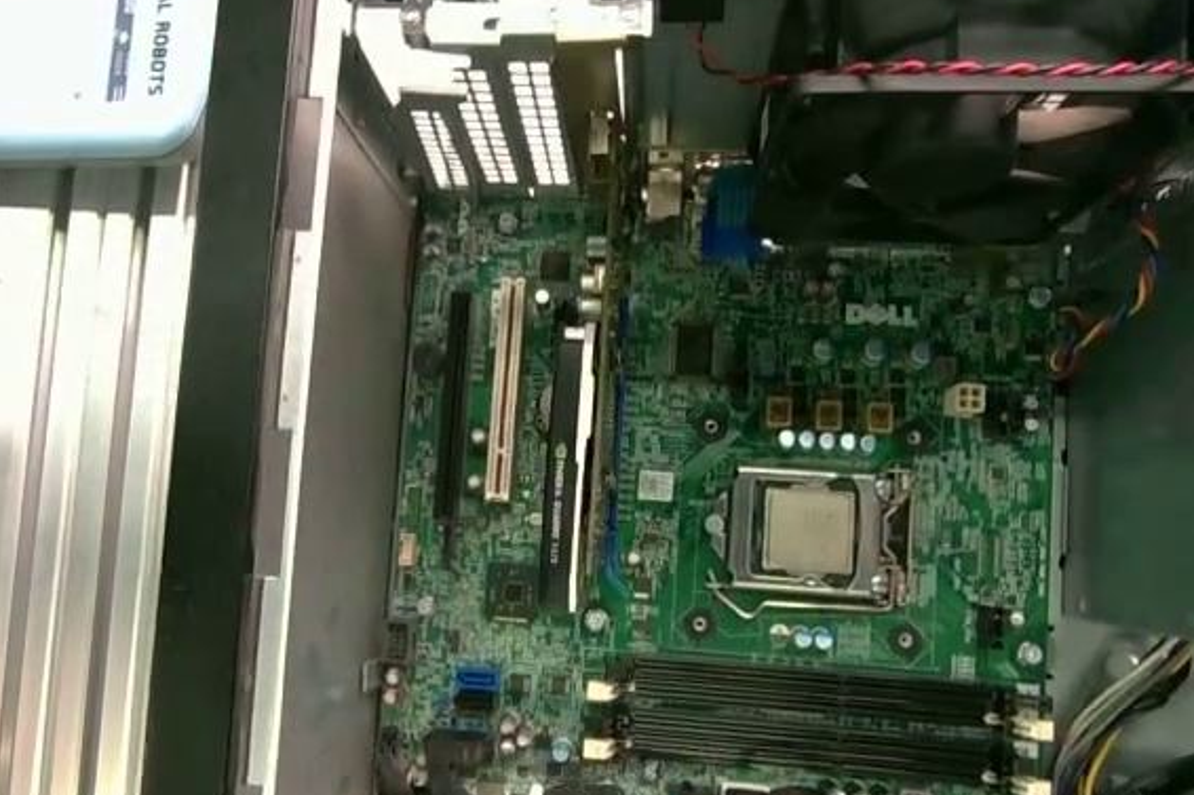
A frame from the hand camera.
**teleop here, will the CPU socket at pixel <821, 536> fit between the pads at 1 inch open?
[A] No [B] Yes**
A

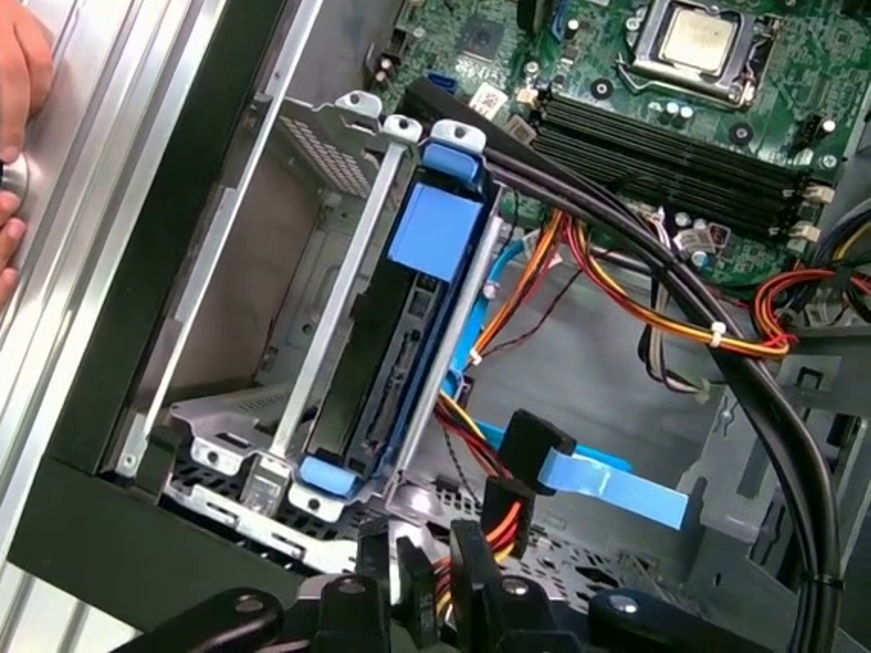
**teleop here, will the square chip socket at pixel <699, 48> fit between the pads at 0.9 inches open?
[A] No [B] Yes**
A

